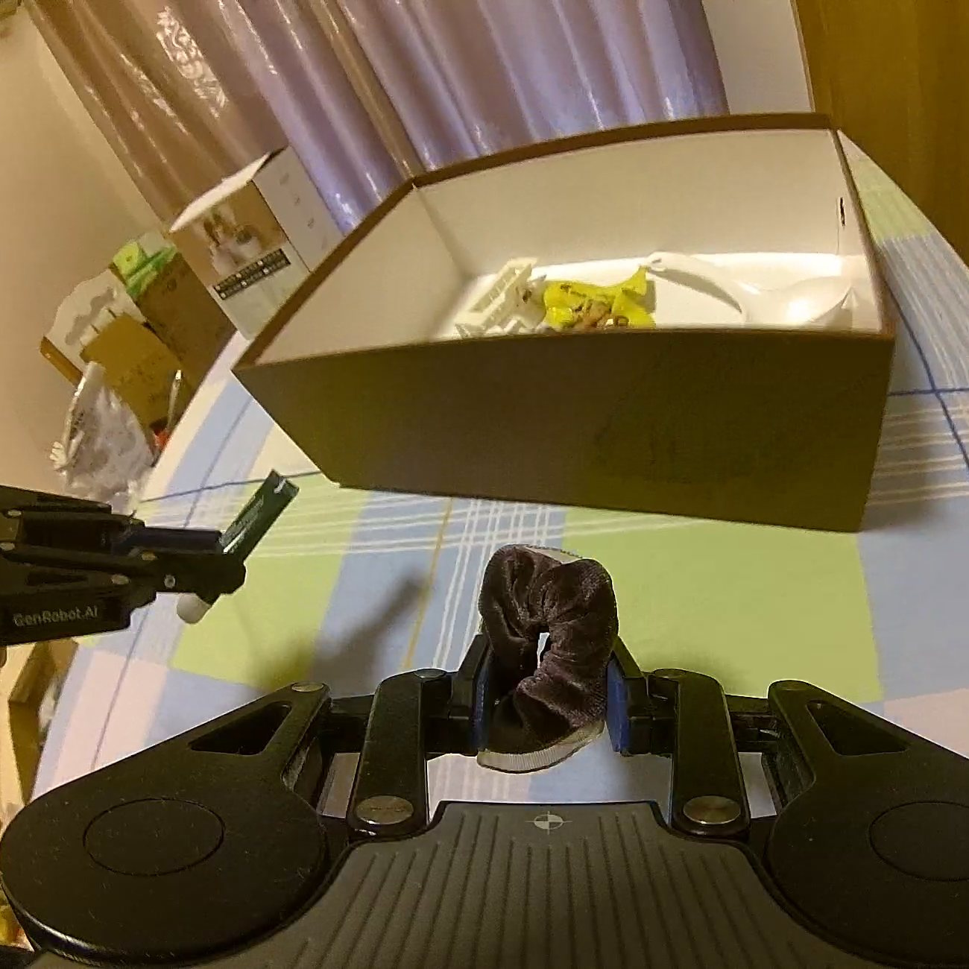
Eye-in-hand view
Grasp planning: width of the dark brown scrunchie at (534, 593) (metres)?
It's about 0.03 metres across.
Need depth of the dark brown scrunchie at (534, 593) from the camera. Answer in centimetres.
13 centimetres, roughly.
